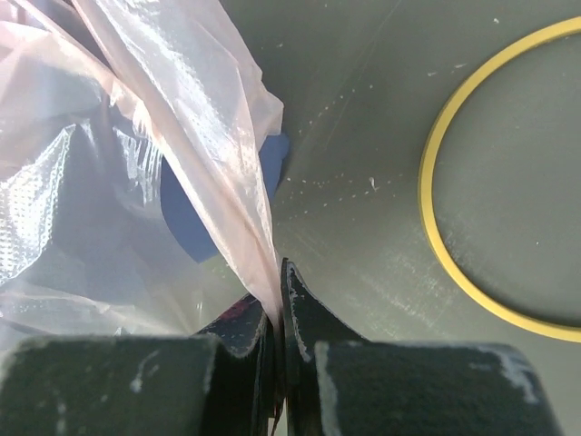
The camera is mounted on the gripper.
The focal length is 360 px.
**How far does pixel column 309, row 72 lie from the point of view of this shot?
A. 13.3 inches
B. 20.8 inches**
A.

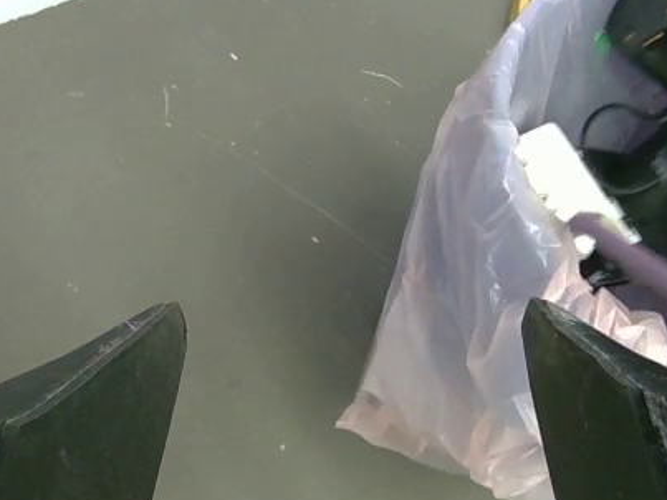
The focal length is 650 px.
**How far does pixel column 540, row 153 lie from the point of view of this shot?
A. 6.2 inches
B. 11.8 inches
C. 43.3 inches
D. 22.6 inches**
B.

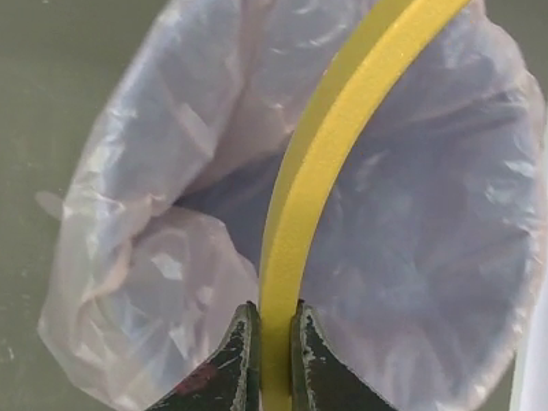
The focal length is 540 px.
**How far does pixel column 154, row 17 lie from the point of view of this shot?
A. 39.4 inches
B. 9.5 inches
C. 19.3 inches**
C.

